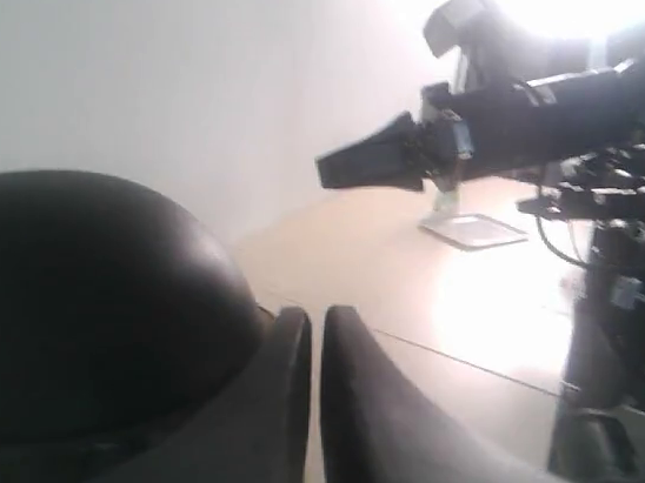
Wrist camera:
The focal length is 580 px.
Question: How far away from the viewer does the surface at 245,182 sit, in mm? No need to be exact. Return JSON.
Answer: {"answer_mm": 1162}

Question: How far away from the viewer does the surface at 609,450 sit, in mm? No need to be exact. Return JSON.
Answer: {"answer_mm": 498}

Question: How far away from the viewer does the surface at 150,6 sit, in mm? No need to be exact. Return JSON.
Answer: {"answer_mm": 828}

Question: How far away from the viewer does the surface at 124,160 sit, in mm? No need to be exact. Return JSON.
Answer: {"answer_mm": 887}

